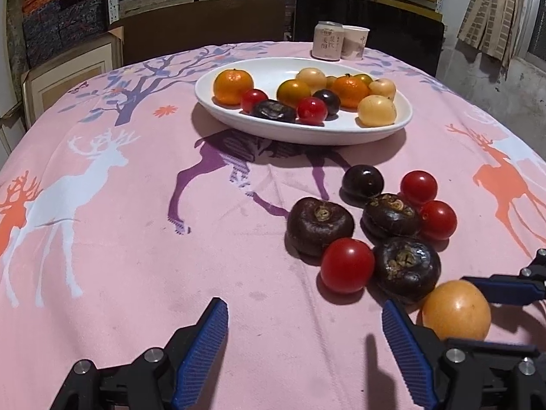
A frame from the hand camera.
To centre the paper cup in the photo, should the camera be panned right or left?
Answer:
right
Pulled directly away from the camera, would the paper cup lead the way ahead of the red tomato @ column 347, row 263?
Answer:
yes
If this photo were rotated 180 degrees, which side would the paper cup be on, left or right?
Answer:
left
